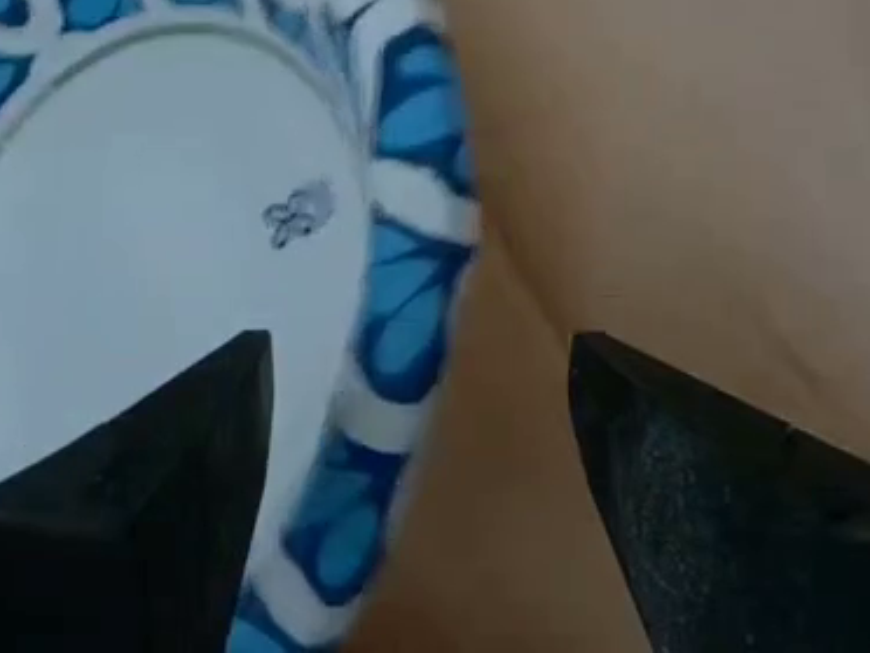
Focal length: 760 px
Prompt: How far is it from the fingertips to the plate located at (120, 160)?
Response: 11.3 centimeters

